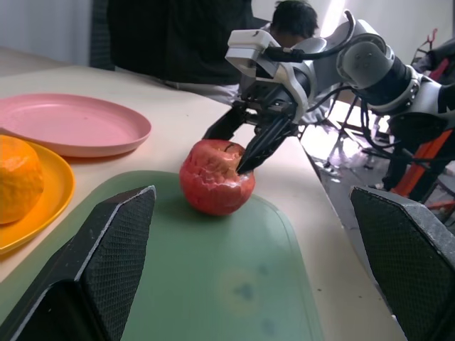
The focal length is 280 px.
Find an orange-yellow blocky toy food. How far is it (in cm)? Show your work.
Position in the image: (21, 172)
Edge pixels: (22, 141), (22, 218)
Apparent span = 218 − 141 = 77 px
Actual span ≈ 6.1 cm
Depth = focal length × actual span / apparent span = 280 × 6.1 / 77 = 22.2 cm
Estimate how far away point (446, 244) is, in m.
0.06
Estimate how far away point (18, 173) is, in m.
0.20
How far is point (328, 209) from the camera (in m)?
0.37
